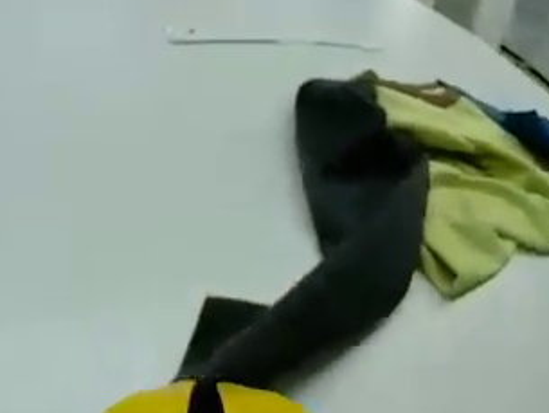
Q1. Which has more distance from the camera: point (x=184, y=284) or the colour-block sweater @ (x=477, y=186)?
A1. colour-block sweater @ (x=477, y=186)

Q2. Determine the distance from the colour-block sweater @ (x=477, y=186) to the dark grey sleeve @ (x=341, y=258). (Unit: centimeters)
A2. 18.4

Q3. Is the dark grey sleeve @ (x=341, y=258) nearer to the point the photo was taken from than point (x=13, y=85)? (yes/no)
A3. Yes

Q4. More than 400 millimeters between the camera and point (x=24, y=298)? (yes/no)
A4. No

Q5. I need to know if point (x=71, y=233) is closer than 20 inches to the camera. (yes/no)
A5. Yes

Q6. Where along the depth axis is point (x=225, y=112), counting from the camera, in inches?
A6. 12.2

